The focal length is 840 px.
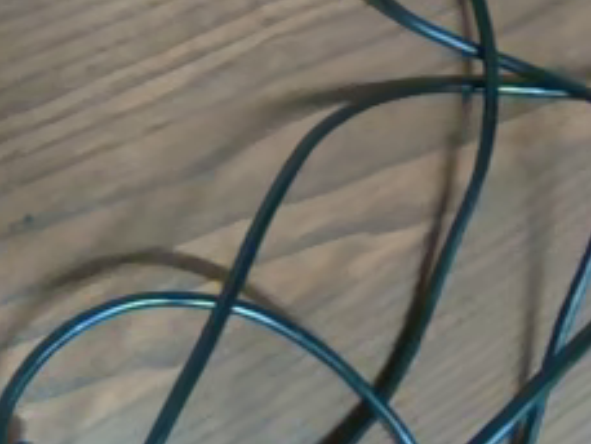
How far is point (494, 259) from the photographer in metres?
0.306

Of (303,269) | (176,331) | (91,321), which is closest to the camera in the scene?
(91,321)

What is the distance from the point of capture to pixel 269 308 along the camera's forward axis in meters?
0.265

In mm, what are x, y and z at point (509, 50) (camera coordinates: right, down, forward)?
(71, -59, 325)

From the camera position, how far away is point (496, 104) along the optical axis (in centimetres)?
30.7

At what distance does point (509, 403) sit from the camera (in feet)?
0.912

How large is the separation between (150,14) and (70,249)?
3.12 inches

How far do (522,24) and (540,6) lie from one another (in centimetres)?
1.1

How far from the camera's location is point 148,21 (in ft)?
0.868

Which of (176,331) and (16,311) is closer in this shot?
(16,311)

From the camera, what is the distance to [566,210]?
0.323m

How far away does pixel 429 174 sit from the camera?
30.1cm

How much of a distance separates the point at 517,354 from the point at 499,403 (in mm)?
18

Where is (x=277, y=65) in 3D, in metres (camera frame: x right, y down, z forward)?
(-0.007, -0.050, 0.282)

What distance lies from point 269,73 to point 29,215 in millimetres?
92

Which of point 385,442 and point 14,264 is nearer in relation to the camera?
point 14,264

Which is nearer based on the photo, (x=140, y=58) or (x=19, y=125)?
(x=19, y=125)

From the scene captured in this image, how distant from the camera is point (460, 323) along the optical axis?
295 mm

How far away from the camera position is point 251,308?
254 mm

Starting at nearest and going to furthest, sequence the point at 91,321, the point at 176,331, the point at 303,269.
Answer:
the point at 91,321 → the point at 176,331 → the point at 303,269

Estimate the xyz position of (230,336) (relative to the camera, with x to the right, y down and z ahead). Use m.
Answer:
(-0.020, 0.035, 0.257)

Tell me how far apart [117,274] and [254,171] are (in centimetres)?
5.6

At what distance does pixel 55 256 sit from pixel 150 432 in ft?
0.190
